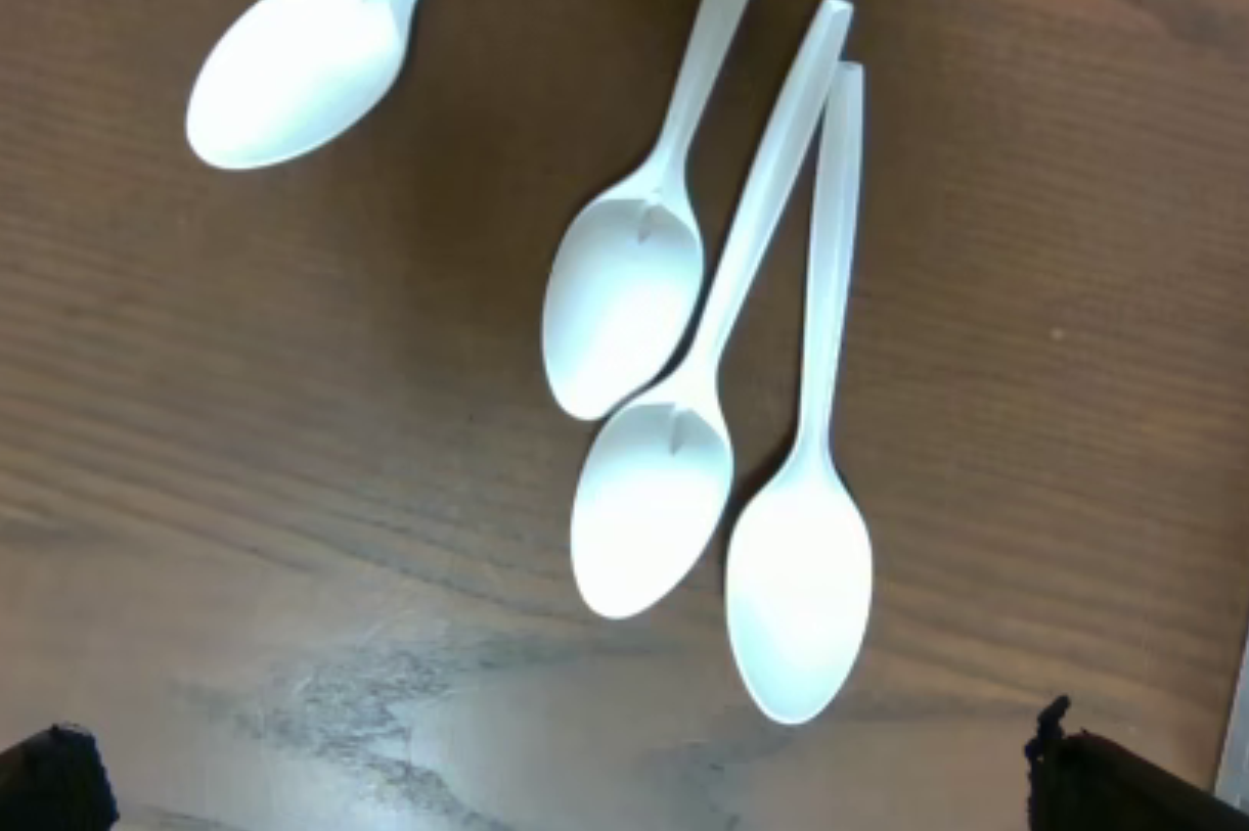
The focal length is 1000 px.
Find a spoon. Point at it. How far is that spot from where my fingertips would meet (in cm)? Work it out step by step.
Where the fingertips would meet: at (549, 787), depth ~ 9.5 cm
Spoon: at (658, 473), depth ~ 25.6 cm
Ahead = object depth - fingertip depth = 25.6 - 9.5 = 16.1 cm
Right of the fingertips ~ 2.6 cm
Down from the fingertips ~ -2.4 cm
Distance = sqrt(ahead**2 + right**2 + down**2) = sqrt(16.1**2 + 2.6**2 + (-2.4)**2) = 16.5 cm
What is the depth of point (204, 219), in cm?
25.4
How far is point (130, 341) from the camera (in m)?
0.254
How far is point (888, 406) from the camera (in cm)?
26.3
